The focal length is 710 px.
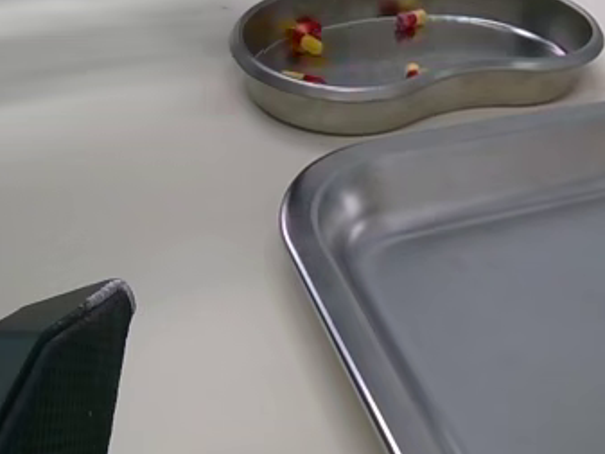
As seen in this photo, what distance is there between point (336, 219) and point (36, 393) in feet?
0.56

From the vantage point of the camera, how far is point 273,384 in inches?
7.59

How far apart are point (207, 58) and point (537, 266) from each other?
7.65 inches

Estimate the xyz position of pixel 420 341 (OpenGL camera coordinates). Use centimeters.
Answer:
(3.5, -3.4, -20.5)

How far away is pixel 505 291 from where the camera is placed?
0.22m

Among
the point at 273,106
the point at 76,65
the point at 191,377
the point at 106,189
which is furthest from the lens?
the point at 76,65

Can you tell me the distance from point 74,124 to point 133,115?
0.03 meters

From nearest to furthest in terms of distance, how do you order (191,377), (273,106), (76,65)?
(191,377) → (273,106) → (76,65)

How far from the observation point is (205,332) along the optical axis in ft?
0.68

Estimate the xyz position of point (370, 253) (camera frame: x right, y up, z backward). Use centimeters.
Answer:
(2.2, -0.9, -23.4)

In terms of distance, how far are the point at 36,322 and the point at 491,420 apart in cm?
13.9

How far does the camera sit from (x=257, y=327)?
21.0cm

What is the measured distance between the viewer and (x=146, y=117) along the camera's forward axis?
306 mm

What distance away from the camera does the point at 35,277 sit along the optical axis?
0.747ft

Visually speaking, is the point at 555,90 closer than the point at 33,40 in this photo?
Yes

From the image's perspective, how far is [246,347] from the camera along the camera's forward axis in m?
0.20

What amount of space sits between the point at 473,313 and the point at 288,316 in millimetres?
57

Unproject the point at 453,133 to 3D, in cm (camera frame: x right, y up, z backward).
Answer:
(5.5, 3.4, -25.7)

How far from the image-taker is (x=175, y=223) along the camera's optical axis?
249 mm

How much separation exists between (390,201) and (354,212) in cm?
1.5

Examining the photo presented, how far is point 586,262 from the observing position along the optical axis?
0.772 feet

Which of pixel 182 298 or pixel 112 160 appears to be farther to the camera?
pixel 112 160
